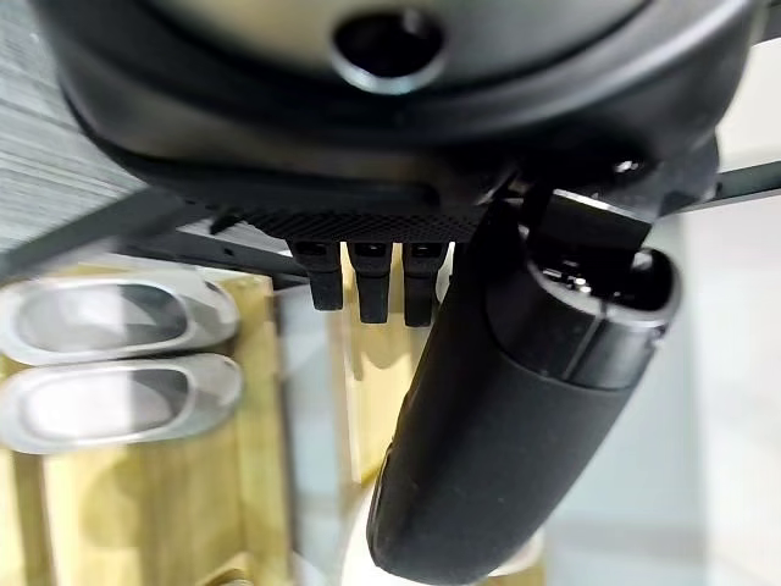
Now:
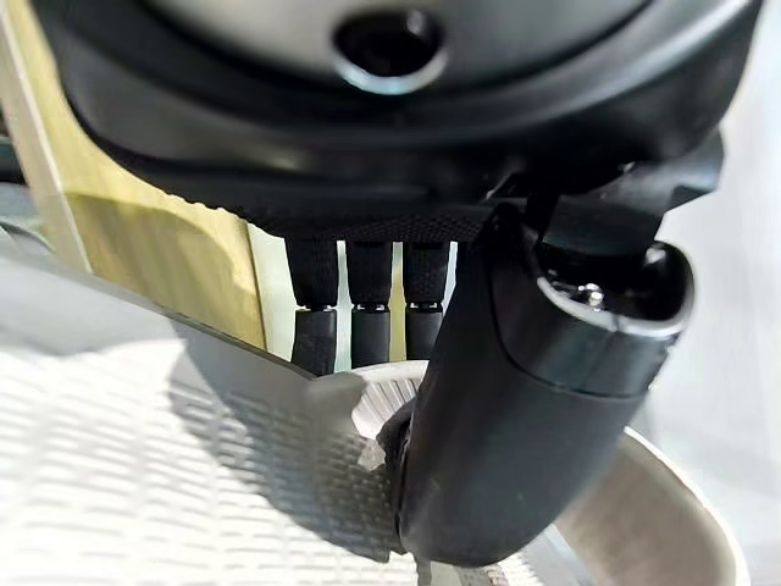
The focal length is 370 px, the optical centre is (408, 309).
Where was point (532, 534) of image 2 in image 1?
on the gripper
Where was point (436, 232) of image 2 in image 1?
on the gripper
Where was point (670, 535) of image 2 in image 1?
out of view
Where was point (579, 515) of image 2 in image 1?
out of view
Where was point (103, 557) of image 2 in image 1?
out of view
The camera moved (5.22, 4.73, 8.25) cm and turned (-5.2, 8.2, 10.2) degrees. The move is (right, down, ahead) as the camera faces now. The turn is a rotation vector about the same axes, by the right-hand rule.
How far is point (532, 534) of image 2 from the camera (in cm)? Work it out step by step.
In image 1: it moves with the camera, so can't triangulate
Depth ≈ 8.0 cm
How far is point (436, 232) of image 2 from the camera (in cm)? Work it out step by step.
In image 1: it moves with the camera, so can't triangulate
Depth ≈ 8.2 cm
